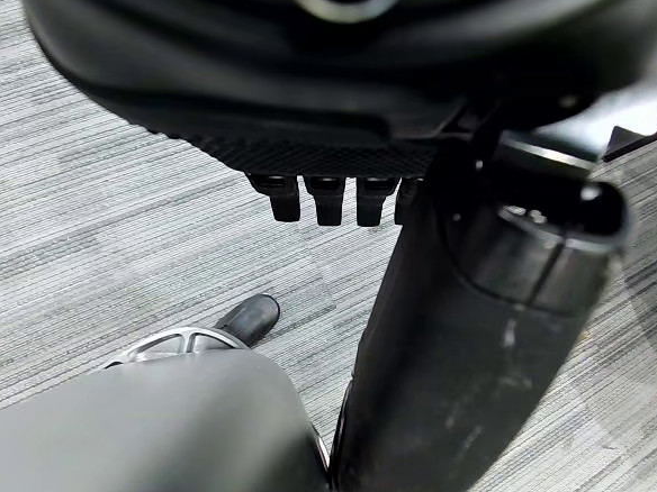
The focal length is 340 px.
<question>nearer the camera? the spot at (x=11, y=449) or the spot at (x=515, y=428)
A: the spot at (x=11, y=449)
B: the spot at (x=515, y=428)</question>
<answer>B</answer>
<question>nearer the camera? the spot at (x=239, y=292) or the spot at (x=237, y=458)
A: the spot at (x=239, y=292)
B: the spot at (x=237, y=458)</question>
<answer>B</answer>
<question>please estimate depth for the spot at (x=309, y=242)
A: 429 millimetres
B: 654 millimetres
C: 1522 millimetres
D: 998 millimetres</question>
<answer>B</answer>
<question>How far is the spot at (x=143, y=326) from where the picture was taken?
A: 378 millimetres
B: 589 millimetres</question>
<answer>B</answer>
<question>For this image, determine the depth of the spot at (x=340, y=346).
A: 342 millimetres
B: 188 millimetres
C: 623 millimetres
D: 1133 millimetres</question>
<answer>C</answer>
